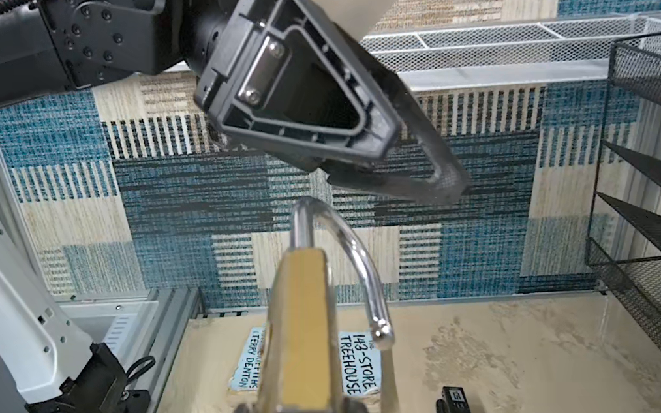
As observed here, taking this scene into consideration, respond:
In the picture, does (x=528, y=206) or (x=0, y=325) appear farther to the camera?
(x=528, y=206)

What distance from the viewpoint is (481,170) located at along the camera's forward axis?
2.358 feet

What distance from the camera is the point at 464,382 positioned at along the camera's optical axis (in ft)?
1.99

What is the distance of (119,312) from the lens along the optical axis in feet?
2.47

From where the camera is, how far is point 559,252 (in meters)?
0.79

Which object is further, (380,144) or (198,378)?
(198,378)

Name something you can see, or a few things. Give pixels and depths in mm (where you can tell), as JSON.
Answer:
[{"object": "silver shackle", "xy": [362, 261]}, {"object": "brass padlock", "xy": [299, 333], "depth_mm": 83}]

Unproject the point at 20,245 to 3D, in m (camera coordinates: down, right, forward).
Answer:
(0.064, -0.547, 0.742)

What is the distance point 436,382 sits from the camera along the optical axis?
1.993ft

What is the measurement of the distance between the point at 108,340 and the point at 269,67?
0.66 meters

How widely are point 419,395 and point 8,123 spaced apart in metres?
0.72

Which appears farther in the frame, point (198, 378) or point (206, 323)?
point (206, 323)

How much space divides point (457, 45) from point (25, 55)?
19.74 inches

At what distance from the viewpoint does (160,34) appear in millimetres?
256

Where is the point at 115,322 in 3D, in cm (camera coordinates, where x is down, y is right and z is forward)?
(18.3, -36.6, 73.0)

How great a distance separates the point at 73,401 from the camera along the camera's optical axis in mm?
425

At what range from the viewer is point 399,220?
75.1cm

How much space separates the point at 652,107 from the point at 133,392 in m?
0.82
